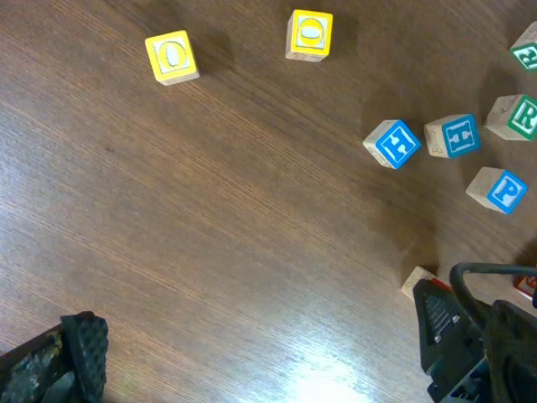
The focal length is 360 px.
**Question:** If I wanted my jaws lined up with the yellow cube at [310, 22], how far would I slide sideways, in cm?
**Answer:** 2.0 centimetres right

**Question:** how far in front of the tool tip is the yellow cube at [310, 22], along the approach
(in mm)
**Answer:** 232 millimetres

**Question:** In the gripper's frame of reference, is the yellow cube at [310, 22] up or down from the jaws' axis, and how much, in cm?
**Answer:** 7.3 centimetres up

